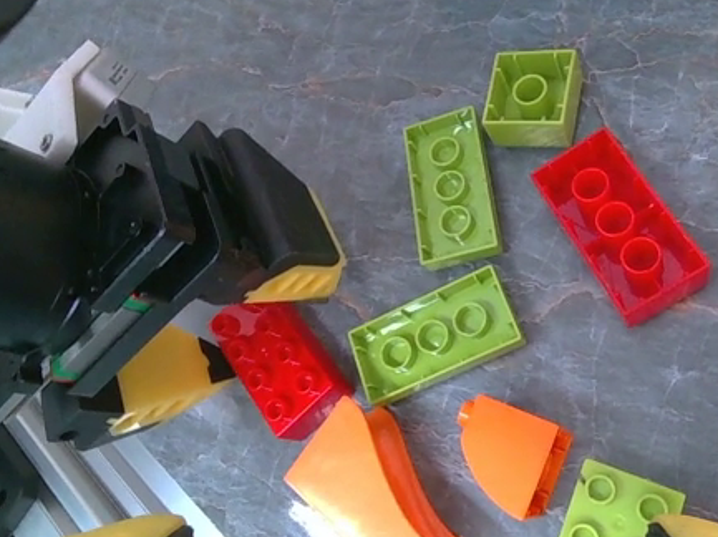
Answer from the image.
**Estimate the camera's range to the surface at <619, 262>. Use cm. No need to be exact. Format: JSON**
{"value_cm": 22}

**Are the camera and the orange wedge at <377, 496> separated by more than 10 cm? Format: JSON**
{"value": true}

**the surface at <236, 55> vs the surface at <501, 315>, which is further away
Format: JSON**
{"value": "surface at <236, 55>"}

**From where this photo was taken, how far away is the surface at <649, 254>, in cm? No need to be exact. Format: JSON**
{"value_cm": 21}

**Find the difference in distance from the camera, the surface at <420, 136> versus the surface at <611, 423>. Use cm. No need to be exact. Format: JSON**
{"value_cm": 6}

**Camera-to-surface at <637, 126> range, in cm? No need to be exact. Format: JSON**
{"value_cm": 25}

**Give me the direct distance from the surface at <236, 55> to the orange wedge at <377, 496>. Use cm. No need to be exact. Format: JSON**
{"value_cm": 25}

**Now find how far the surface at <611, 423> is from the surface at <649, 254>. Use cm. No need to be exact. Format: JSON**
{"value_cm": 6}

